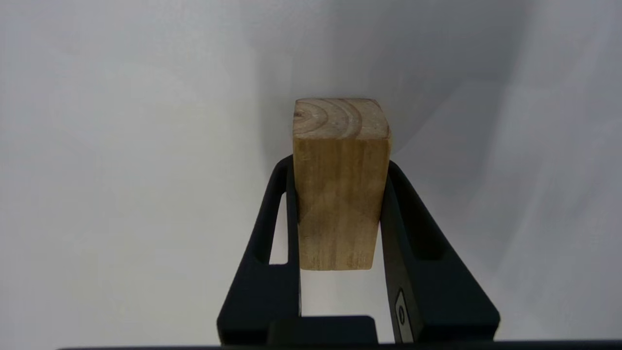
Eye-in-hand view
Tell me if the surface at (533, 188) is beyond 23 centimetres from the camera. No.
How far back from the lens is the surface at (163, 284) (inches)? Roughly 7.6 inches.
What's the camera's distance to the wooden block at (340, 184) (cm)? Roughly 10.1 centimetres.
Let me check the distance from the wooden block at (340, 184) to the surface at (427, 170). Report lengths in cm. Roughly 4.5 centimetres.
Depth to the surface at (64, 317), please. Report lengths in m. Roughly 0.234 metres.
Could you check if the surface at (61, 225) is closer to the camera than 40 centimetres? Yes.
